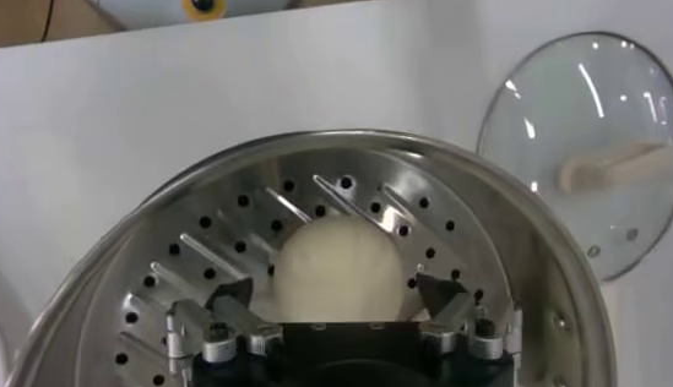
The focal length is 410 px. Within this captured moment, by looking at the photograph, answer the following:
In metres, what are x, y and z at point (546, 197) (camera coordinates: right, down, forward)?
(0.234, 0.005, 0.461)

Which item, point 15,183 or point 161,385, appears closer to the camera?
point 161,385

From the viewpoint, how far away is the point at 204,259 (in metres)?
0.228

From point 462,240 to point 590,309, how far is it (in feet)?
0.253

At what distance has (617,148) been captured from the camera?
1.570 ft

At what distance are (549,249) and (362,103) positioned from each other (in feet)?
0.778

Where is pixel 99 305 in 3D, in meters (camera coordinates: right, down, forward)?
(-0.128, 0.060, 0.211)

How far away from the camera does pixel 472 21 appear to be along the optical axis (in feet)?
1.389

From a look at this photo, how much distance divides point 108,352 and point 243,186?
4.74 inches

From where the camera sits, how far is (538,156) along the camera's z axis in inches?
17.85

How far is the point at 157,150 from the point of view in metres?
0.353

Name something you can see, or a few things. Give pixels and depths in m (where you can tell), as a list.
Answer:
- perforated tray (231, 224): 0.229 m
- baozi (335, 272)

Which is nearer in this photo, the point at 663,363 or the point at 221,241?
the point at 221,241

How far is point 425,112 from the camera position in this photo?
0.418 m

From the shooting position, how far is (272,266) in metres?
0.239

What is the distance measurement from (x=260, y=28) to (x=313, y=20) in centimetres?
5.1

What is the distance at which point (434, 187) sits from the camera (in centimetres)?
25.1

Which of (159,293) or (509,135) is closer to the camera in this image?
(159,293)
